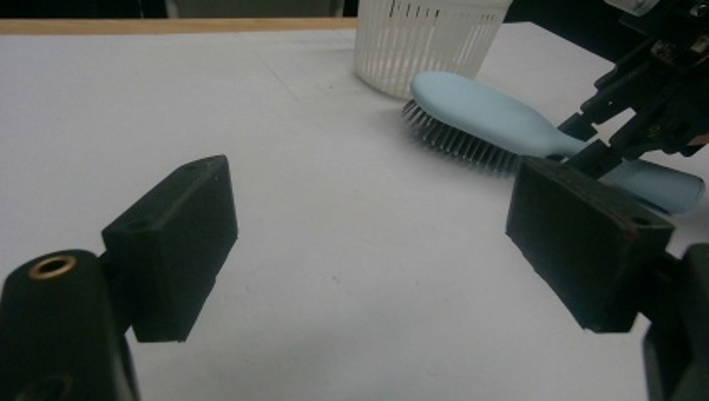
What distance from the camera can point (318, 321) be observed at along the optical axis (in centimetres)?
16.2

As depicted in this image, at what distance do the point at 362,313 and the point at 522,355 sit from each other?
0.077 m

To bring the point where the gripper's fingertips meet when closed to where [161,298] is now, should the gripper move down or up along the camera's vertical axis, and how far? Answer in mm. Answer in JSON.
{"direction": "down", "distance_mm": 23}

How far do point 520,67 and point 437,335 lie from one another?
0.428 meters

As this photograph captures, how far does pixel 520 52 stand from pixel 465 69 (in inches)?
10.04

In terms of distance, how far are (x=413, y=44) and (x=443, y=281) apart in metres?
0.203

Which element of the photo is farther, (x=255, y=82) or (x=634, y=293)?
(x=255, y=82)

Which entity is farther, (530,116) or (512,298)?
(530,116)

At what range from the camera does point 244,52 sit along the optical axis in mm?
357

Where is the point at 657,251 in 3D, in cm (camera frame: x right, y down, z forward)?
(5.5, 0.9, 6.6)

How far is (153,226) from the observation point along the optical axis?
0.217 feet

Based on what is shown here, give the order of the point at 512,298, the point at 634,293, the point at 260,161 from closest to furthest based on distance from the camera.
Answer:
the point at 634,293, the point at 512,298, the point at 260,161

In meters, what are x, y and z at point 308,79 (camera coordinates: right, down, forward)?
(-0.043, -0.113, 0.337)

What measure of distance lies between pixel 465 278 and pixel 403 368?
0.214 feet

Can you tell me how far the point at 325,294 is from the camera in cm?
17.2

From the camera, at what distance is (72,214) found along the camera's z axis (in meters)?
0.178

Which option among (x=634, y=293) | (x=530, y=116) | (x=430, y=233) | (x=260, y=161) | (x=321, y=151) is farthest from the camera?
(x=530, y=116)

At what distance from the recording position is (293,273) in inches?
7.00

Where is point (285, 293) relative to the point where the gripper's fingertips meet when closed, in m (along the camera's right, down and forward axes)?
(-0.037, 0.048, 0.061)

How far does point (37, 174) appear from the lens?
193mm

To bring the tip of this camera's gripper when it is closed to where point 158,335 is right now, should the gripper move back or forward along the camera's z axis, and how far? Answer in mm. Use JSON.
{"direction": "back", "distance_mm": 35}

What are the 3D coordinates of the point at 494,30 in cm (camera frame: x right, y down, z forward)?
(12.3, -15.0, 31.9)

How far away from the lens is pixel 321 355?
151mm

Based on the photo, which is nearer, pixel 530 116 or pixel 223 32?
pixel 530 116

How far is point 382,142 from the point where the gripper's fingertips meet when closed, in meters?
0.177

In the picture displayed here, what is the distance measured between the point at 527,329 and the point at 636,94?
0.195 meters

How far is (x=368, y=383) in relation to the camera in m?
0.145
